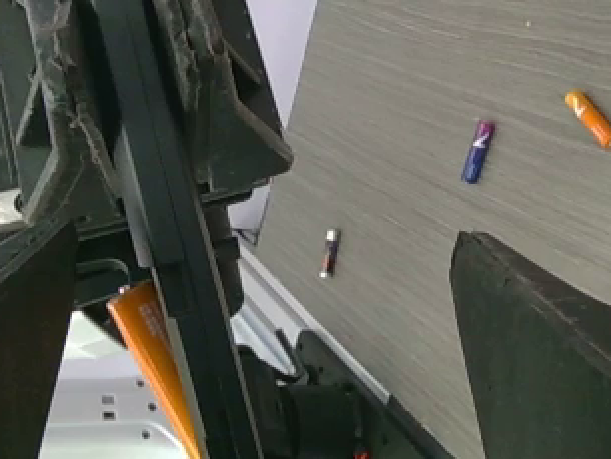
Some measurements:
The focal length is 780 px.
### Is the distance from the camera to the spot at pixel (26, 26) smaller than the distance from the camera to the spot at pixel (602, 230)? Yes or no?
yes

### Is the distance from the camera to the spot at pixel (172, 270) smaller than the distance from the camera to the spot at pixel (592, 98)? Yes or no?
yes

### Is the distance from the camera to the spot at pixel (524, 118) smaller than the distance from the camera to the spot at pixel (390, 16)? Yes or no?
yes

